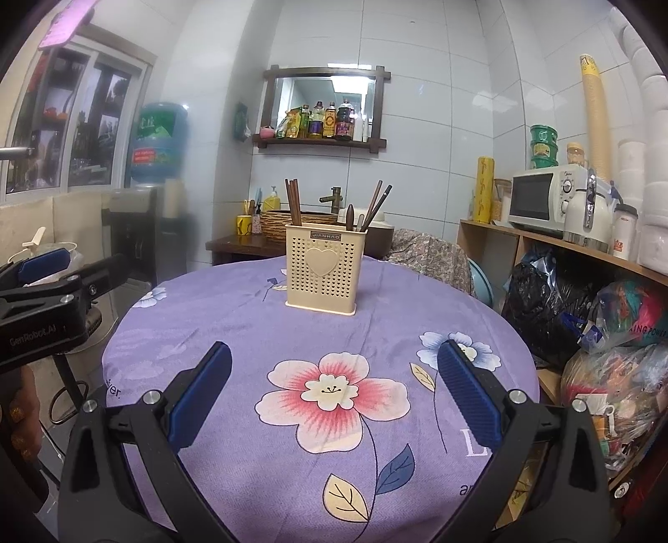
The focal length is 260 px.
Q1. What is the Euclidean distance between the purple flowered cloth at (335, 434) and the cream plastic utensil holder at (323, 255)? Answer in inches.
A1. 11.8

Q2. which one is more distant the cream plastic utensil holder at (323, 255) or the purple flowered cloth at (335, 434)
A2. cream plastic utensil holder

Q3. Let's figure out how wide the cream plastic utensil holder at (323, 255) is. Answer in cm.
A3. 13.0

